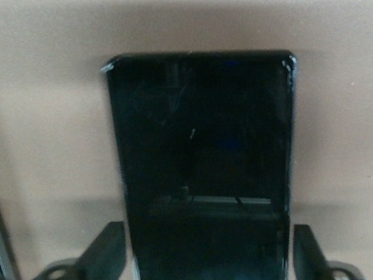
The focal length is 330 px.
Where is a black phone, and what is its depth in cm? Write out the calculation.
Position in the image: (201, 165)
Opposite edges: (124, 186), (290, 183)
Span in pixels = √((290 − 124)² + (186 − 183)²) = 166 px
Real span ≈ 6.4 cm
Distance from the camera = focal length × real span ÷ span in pixels = 330 × 6.4 ÷ 166 = 12.7 cm
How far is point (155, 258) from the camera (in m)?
0.136
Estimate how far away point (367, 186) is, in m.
0.150
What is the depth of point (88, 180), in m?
0.151
